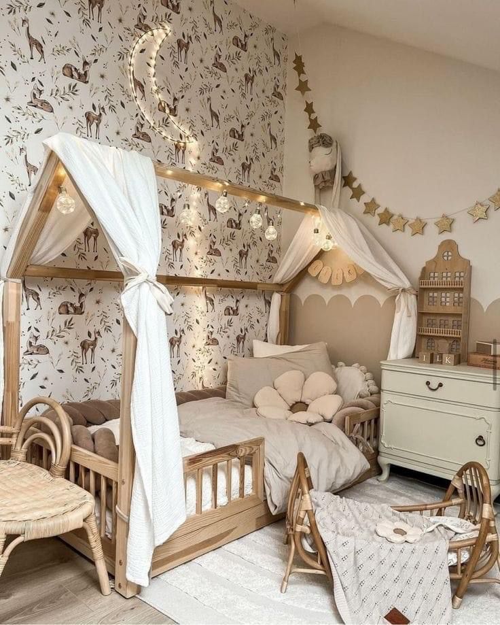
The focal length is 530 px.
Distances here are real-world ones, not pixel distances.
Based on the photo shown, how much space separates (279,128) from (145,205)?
300 cm

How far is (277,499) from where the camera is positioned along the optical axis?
291 centimetres

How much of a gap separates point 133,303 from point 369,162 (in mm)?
2850

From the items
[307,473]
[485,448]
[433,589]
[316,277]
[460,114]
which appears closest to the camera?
[433,589]

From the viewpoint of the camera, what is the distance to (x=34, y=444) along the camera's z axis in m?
2.96

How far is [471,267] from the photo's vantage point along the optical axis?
3781 millimetres

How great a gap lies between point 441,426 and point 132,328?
86.4 inches

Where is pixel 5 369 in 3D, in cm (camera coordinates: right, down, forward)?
(-136, 32, 295)

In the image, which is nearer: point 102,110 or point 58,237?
point 58,237

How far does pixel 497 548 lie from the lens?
225 centimetres

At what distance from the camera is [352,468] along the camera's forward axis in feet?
10.7

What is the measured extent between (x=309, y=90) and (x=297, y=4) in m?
0.71

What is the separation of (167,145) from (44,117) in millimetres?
982

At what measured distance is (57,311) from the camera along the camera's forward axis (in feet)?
11.3

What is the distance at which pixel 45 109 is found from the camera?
3.32 meters

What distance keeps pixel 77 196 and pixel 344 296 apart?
8.05 ft

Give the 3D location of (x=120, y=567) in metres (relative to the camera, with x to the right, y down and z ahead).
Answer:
(-0.56, 1.11, 2.31)

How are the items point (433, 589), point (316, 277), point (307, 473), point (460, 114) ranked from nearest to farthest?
point (433, 589)
point (307, 473)
point (460, 114)
point (316, 277)

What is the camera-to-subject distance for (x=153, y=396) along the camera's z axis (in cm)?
228

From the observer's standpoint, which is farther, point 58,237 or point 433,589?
point 58,237

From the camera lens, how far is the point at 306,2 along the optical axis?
4098 millimetres

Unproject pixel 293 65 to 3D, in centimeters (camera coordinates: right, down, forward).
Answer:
(41, -233, 500)

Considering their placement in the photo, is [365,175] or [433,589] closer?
[433,589]
